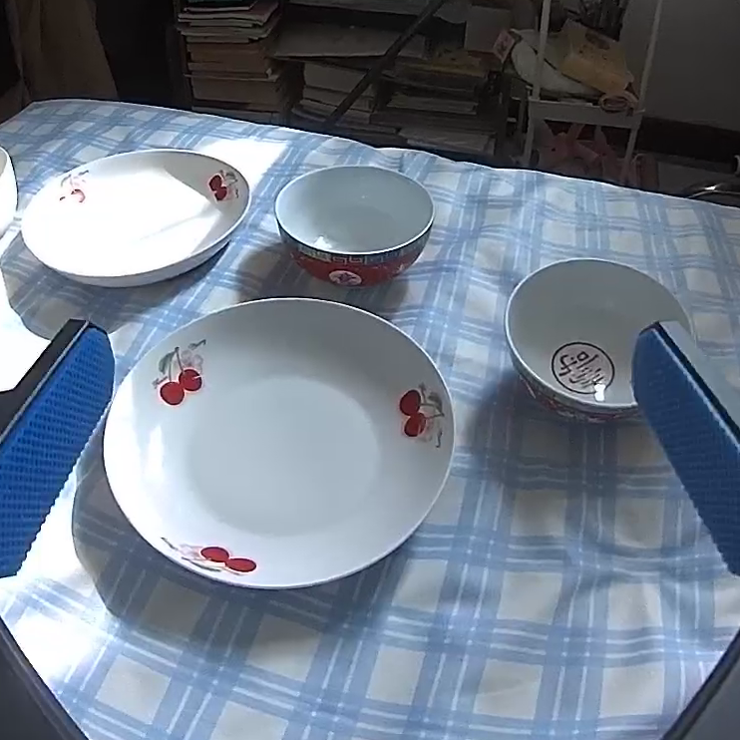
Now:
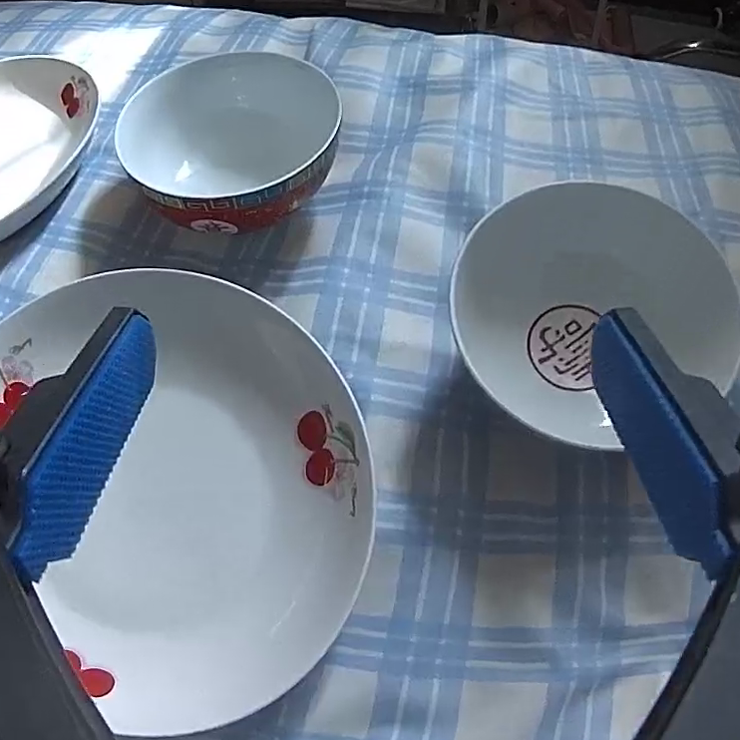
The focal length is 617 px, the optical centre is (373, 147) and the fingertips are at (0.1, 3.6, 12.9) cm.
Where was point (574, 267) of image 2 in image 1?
[585, 317]
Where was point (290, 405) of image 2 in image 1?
[395, 387]
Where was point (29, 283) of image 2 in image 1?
[198, 307]
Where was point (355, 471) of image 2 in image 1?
[441, 421]
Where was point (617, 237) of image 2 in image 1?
[614, 297]
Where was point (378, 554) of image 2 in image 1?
[449, 483]
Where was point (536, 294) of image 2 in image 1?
[558, 332]
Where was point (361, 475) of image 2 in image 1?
[445, 424]
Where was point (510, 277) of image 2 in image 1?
[540, 319]
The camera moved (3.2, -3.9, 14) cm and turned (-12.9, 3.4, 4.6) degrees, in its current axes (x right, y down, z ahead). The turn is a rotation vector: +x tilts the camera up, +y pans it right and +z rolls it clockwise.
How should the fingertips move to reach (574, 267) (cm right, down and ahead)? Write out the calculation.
Match in image 1: (585, 317)
Lens distortion: too large to triangulate
Depth by eye ≈ 25.2 cm
Right of the camera ≈ 8.6 cm
Down from the camera ≈ 5.2 cm
Offset = (right, down, depth) - fingertips = (8.6, 5.2, 25.2) - (0.1, 3.6, 12.9) = (8.5, 1.6, 12.3) cm
Would closing now pinch that exact spot? no
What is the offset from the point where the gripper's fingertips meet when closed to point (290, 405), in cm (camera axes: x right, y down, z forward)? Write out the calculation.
Match in image 1: (395, 387)
Lens distortion: significant, but it mostly cancels in the depth
Corrected for the turn = (395, 387) rotated by (12.9, -3.4, -4.6) degrees = (371, 237)
Disparity in y = 237 - 405 = -168 px
Pixels from centre = 237 - 147 = 90 px
Depth = (focal length * move down - pixels from centre * move ahead) / disparity = (617 * (-3.9) - 90 * 14) / (-168) = (-2406.3 - 1260) / (-168) = -3666.3 / (-168) = 21.8 cm
Right of the camera ≈ -3.2 cm
Down from the camera ≈ 9.8 cm
Offset = (right, down, depth) - fingertips = (-3.2, 9.8, 21.8) - (0.1, 3.6, 12.9) = (-3.3, 6.2, 8.9) cm
Would closing now pinch that exact spot? no
